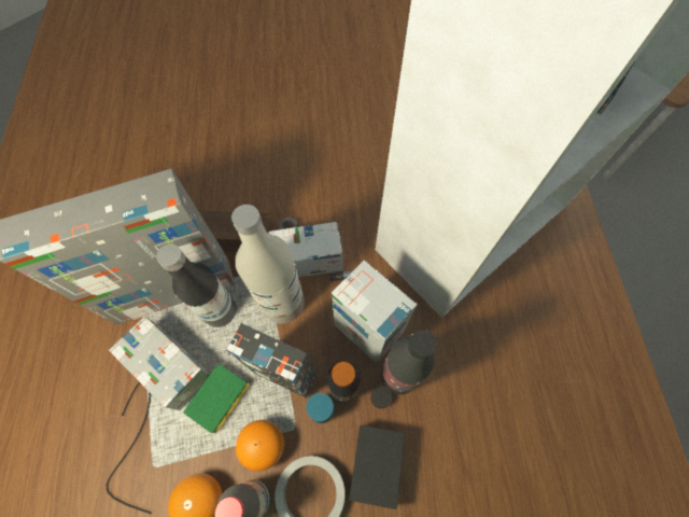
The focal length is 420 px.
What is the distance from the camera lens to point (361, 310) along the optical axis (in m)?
0.562

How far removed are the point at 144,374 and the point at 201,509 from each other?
0.205 m

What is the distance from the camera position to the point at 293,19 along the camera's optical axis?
40.94 inches

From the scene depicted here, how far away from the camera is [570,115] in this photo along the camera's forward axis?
29.9 centimetres

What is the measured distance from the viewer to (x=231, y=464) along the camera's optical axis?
638mm

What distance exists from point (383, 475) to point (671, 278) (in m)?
1.678

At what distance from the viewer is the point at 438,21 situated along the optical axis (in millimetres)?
340

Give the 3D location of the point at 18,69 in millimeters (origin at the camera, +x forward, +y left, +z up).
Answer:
(2174, 1667, 967)

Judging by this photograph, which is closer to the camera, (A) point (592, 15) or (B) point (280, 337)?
(A) point (592, 15)

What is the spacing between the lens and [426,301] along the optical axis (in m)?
0.737

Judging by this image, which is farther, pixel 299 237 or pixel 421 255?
pixel 299 237

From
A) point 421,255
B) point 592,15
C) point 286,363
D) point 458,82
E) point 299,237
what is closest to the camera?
point 592,15

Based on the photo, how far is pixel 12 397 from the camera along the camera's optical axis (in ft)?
2.226

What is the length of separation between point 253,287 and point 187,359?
17.4 cm

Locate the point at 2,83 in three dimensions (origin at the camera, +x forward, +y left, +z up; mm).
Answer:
(2134, 1718, 879)

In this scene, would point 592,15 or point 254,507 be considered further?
point 254,507

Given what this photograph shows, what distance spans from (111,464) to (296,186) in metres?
0.557

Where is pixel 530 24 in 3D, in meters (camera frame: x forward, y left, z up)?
(0.281, -0.123, 0.155)

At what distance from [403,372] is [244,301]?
328 millimetres

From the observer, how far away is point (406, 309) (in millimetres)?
562

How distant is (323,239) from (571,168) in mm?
377

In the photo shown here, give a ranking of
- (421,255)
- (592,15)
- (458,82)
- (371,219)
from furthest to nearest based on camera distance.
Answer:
1. (371,219)
2. (421,255)
3. (458,82)
4. (592,15)

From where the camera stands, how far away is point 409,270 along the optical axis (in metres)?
0.715
